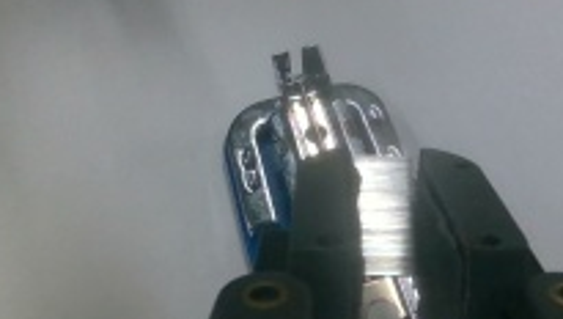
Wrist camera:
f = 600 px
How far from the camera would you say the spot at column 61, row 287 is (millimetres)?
~188 millimetres
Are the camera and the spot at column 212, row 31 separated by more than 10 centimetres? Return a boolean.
True
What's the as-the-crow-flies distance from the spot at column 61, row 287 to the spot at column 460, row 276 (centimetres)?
~14.7 centimetres
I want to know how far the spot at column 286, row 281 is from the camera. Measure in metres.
~0.071 metres
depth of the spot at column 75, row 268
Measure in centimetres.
~19.2 centimetres
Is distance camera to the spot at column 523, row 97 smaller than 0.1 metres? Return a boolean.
False
